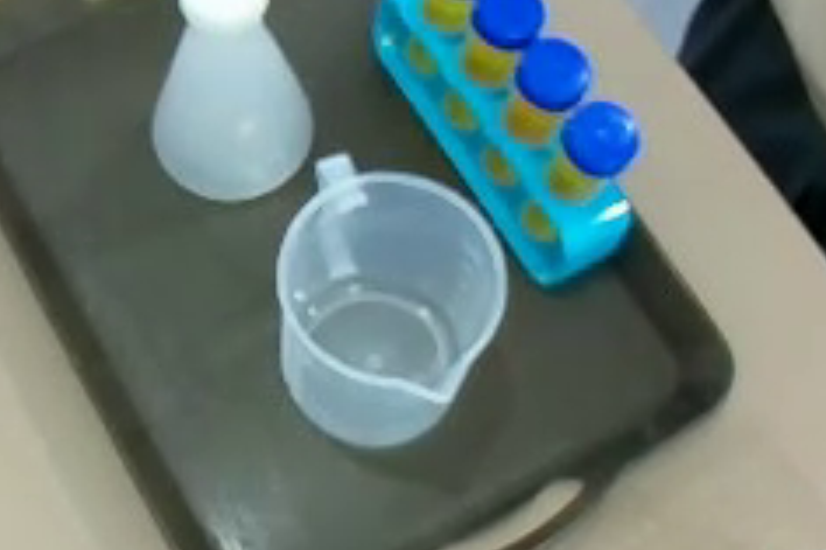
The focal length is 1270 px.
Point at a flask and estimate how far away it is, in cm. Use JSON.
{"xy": [225, 82], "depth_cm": 58.7}
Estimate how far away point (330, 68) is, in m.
0.697
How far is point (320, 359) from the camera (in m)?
0.521
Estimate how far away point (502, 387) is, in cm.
62.5
